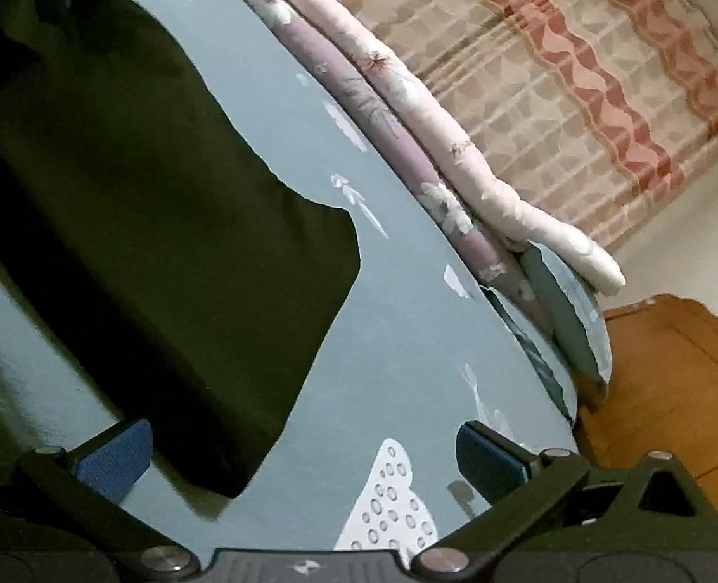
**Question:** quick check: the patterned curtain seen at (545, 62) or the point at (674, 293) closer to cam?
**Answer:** the point at (674, 293)

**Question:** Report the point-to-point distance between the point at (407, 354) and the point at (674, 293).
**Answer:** about 1.89 m

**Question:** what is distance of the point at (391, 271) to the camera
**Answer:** about 0.53 m

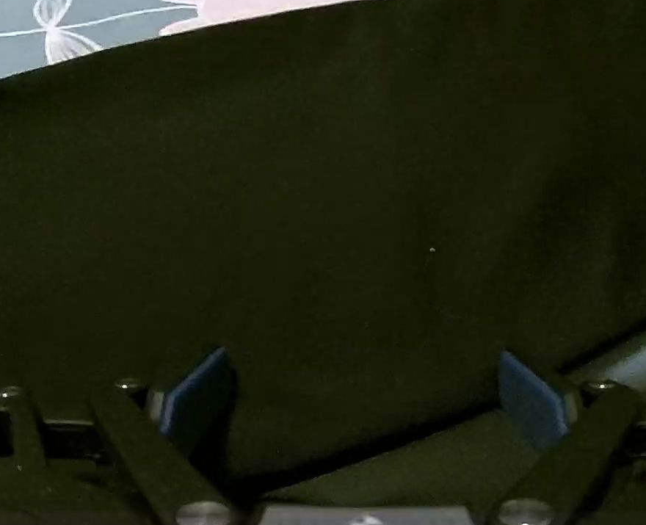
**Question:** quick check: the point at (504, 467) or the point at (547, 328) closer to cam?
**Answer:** the point at (504, 467)

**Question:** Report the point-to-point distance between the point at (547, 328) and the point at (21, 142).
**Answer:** about 0.23 m

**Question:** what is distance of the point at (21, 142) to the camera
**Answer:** about 0.21 m

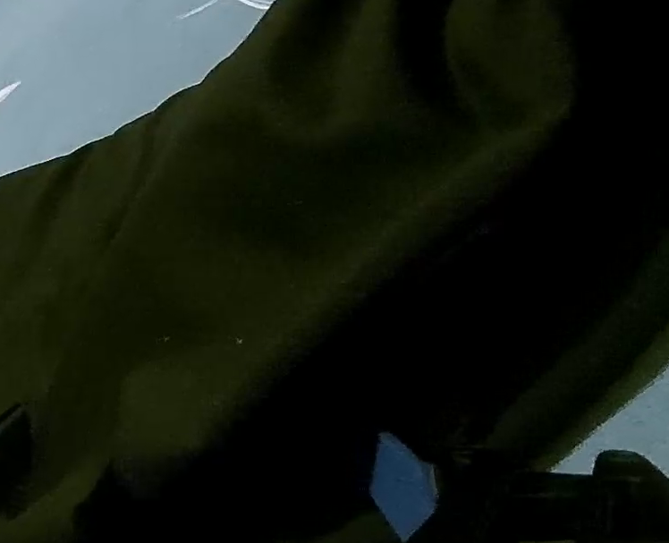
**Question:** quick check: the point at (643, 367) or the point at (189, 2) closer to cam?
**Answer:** the point at (643, 367)

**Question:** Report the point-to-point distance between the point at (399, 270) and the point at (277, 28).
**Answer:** about 0.09 m

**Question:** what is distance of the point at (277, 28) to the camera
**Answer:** about 0.19 m

